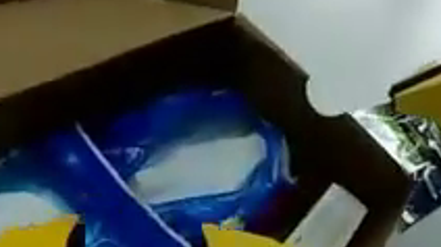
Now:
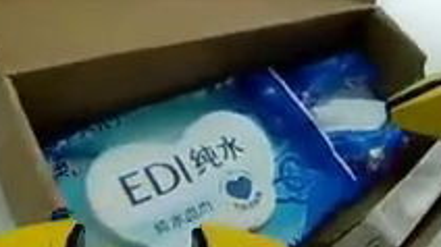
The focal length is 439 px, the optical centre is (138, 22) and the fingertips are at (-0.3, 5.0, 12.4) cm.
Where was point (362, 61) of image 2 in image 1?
[224, 88]
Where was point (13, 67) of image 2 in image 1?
out of view
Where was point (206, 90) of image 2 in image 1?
out of view
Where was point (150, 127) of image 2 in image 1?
out of view
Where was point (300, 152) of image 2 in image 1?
[116, 236]
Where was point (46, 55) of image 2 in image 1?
out of view
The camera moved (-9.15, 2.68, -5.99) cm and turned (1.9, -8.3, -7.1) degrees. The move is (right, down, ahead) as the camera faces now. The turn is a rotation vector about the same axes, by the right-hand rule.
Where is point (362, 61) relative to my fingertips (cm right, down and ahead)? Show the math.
Match in image 1: (224, 88)
Lens distortion: too large to triangulate
Estimated depth: about 30.8 cm
Right of the camera: about 17.4 cm
Down from the camera: about 3.0 cm
Offset = (right, down, depth) - fingertips = (17.4, 3.0, 30.8) - (-0.3, 5.0, 12.4) = (17.7, -2.0, 18.4) cm
Would the fingertips close on that exact spot? no
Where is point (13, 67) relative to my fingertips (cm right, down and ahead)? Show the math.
Match in image 1: out of view, so can't triangulate
Estimated depth: about 18.1 cm
Right of the camera: about -5.3 cm
Down from the camera: about 1.9 cm
Offset = (right, down, depth) - fingertips = (-5.3, 1.9, 18.1) - (-0.3, 5.0, 12.4) = (-5.0, -3.1, 5.7) cm
Would the fingertips close on that exact spot? no
